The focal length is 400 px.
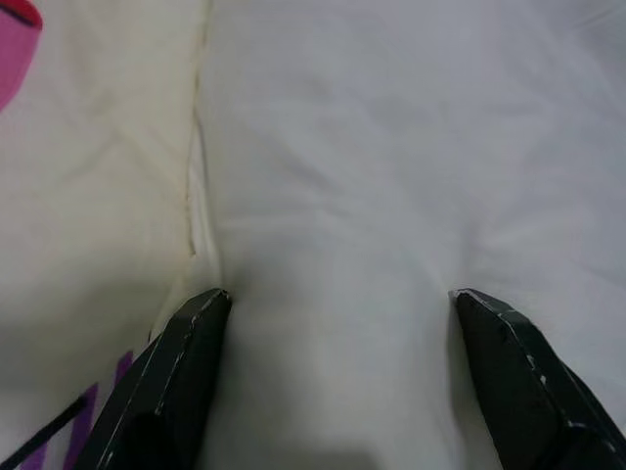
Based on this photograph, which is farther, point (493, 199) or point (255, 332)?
point (493, 199)

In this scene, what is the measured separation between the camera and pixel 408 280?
111mm

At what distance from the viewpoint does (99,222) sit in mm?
105

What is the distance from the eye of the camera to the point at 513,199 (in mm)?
133

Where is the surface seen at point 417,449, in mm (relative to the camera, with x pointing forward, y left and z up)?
(100, -26, -54)

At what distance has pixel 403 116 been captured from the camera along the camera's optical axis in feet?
0.45

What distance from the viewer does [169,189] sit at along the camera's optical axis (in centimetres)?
12.3

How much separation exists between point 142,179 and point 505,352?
106 mm

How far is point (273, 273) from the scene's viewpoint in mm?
100

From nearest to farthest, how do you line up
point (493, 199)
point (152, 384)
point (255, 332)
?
point (152, 384)
point (255, 332)
point (493, 199)

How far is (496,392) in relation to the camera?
8.4cm

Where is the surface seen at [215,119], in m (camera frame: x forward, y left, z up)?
(0.131, 0.032, 0.038)

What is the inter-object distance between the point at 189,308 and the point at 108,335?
31mm

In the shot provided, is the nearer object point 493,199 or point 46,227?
point 46,227

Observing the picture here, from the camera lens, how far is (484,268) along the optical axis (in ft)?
0.39

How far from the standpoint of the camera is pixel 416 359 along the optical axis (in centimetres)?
9.9

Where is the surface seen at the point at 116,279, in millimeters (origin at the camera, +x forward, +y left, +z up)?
(107, 53, -12)

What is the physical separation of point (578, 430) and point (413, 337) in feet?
0.14

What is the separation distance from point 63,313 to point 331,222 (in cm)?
7.0

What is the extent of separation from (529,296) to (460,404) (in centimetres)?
4.3

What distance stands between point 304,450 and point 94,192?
0.274 ft

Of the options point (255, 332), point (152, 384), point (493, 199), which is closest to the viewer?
point (152, 384)
